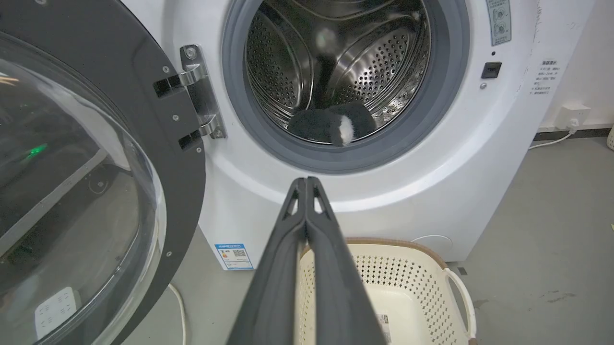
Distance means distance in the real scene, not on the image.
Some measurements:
The spot at pixel <385, 59> lies at a distance from the spot at pixel <486, 273> of about 0.618 metres.
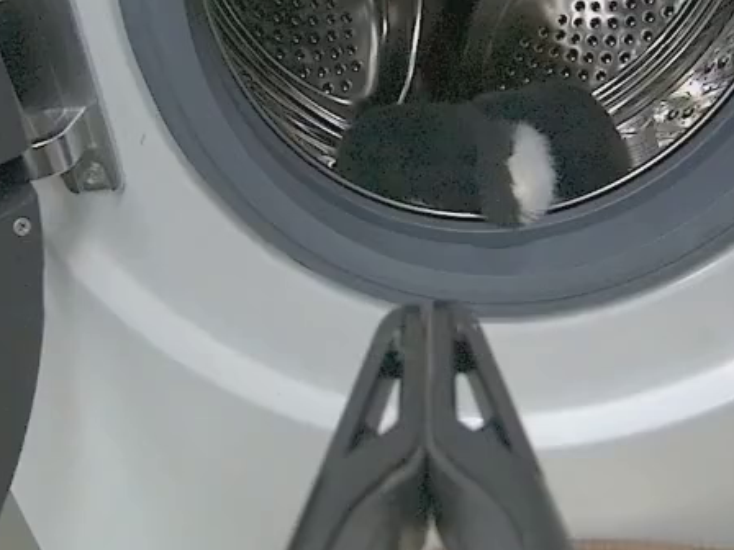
The spot at pixel <76, 133> lies at a distance from the spot at pixel <210, 367> of about 0.142 metres.
